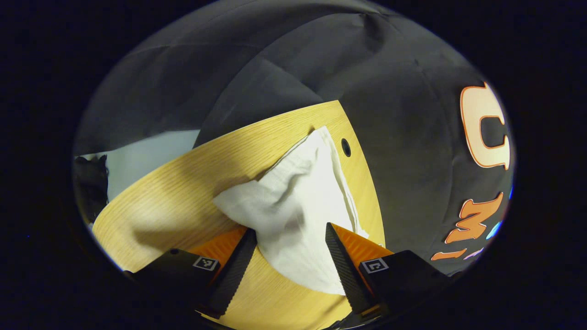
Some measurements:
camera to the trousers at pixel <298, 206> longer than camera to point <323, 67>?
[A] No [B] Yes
A
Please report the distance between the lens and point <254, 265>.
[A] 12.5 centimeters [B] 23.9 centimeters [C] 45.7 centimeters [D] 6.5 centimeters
A
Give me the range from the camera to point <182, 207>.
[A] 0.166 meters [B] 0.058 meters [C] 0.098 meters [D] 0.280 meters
C
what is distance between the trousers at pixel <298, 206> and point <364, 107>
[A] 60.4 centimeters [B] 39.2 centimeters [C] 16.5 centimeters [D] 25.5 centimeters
B
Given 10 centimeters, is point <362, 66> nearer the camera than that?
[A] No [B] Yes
A
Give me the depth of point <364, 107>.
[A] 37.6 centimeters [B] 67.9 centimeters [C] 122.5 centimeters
A
